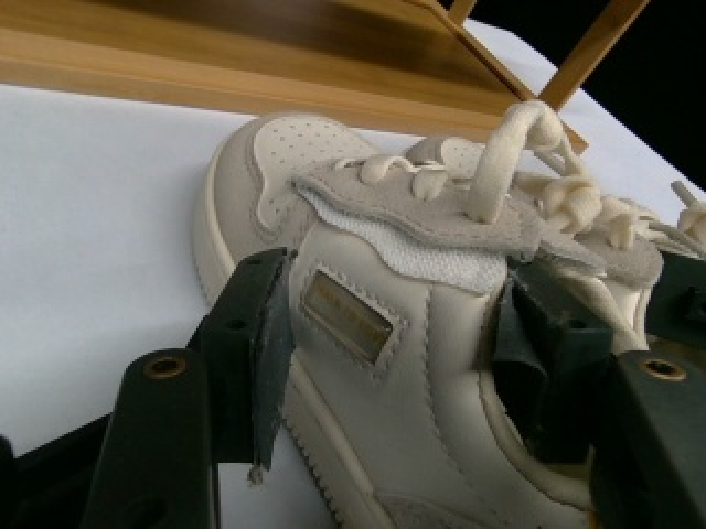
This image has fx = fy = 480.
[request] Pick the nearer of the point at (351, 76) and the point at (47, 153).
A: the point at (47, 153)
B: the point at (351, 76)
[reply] A
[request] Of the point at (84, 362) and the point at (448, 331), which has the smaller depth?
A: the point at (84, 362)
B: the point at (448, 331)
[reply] B
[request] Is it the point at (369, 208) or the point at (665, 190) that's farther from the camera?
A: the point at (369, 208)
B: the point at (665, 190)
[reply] B
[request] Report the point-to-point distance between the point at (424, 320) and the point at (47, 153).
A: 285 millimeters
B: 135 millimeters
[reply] B
